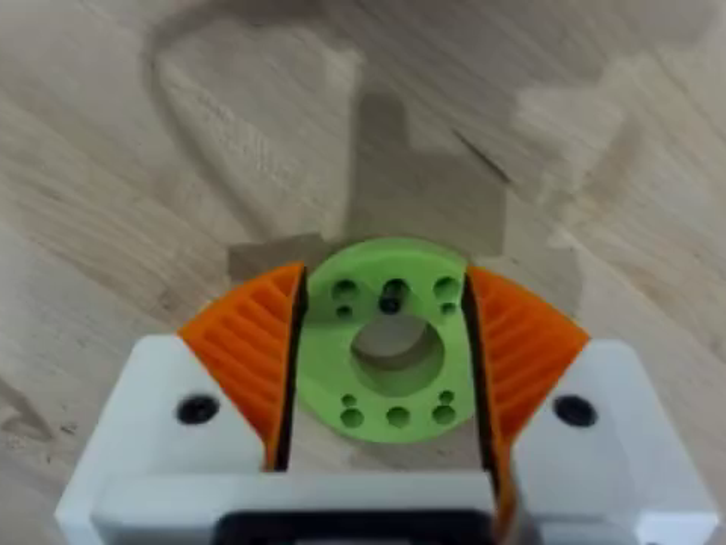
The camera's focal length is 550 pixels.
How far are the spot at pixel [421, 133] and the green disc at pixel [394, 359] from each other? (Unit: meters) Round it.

0.10 m.

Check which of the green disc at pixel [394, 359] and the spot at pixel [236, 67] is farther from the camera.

The green disc at pixel [394, 359].

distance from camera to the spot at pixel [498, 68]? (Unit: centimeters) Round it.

20 cm.

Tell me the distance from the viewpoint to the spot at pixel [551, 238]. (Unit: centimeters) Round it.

23 cm.

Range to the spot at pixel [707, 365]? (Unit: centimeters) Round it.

25 cm.

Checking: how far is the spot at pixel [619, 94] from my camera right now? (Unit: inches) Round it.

8 in.

